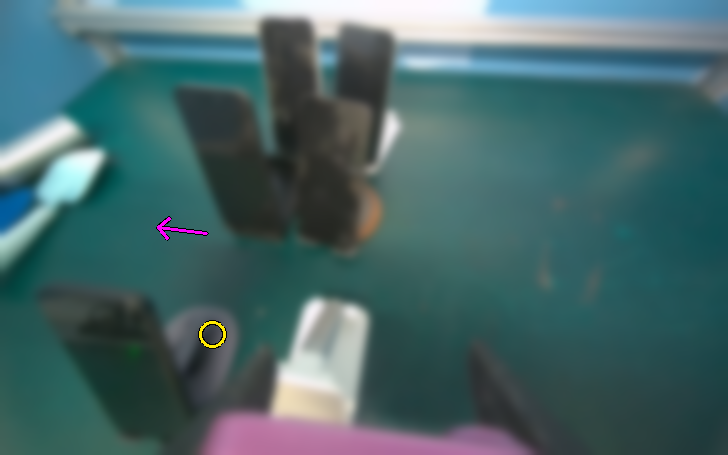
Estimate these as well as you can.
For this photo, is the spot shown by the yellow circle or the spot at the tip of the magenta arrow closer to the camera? The spot shown by the yellow circle
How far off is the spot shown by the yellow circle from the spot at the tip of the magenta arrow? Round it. Approx. 17cm
